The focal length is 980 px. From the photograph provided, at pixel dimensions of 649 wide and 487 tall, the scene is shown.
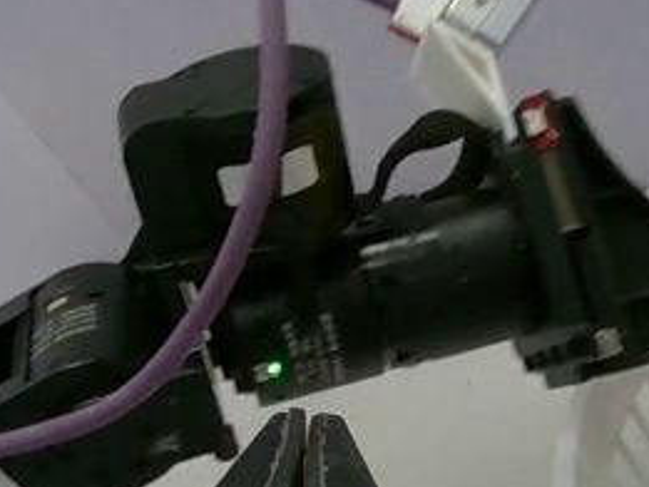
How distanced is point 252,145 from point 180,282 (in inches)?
2.16

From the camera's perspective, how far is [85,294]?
1.123 ft

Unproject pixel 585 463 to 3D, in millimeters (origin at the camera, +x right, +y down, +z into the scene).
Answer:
(121, 102, 439)

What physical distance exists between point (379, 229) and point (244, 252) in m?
0.066

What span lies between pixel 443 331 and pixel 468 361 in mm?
431

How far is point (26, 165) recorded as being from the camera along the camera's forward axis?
43.30 inches

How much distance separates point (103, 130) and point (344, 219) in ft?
2.627

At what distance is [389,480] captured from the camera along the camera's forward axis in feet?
2.316

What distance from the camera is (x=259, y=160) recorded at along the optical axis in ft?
0.934

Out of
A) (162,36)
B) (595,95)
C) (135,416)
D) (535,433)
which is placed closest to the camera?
(135,416)

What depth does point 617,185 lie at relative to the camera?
347 millimetres

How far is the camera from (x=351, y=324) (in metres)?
0.329

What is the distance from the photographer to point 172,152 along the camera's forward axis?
0.296m

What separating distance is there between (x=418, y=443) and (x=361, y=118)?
1.081 ft

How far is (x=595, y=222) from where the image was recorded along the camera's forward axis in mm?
338

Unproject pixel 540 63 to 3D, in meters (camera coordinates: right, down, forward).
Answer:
(0.173, -0.142, 0.784)

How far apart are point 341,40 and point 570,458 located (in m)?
0.511

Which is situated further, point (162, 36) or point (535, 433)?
point (162, 36)

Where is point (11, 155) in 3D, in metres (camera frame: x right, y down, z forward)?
(-0.343, -0.095, 1.087)

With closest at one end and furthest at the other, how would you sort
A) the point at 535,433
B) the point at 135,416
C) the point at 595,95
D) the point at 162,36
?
the point at 135,416, the point at 535,433, the point at 595,95, the point at 162,36

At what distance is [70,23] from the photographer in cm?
97.4

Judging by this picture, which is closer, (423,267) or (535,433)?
(423,267)
